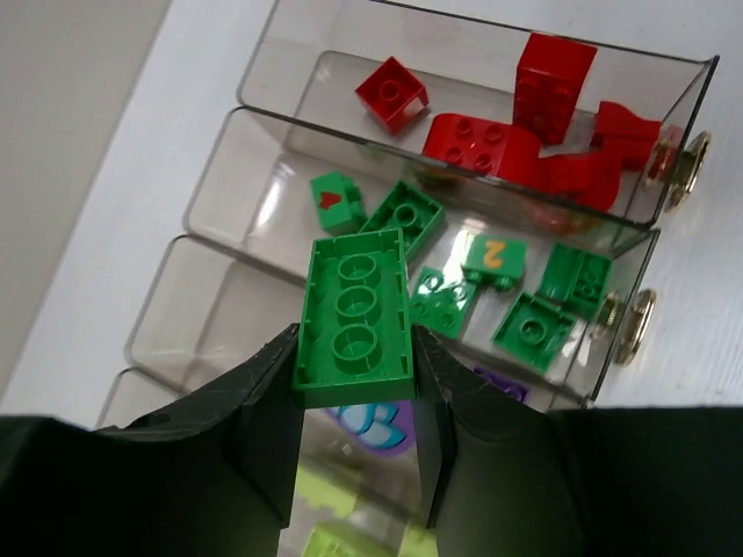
quick depth q: does the green brick at pixel (354, 351) need to go farther from the cam or closer to the cam to get to the green lego plate at pixel (439, 301)?
Answer: Farther
Would the green brick at pixel (354, 351) be too wide to fit between fingers spread 0.02 m apart? Write 1 for yes and 0 for no.
Answer: 1
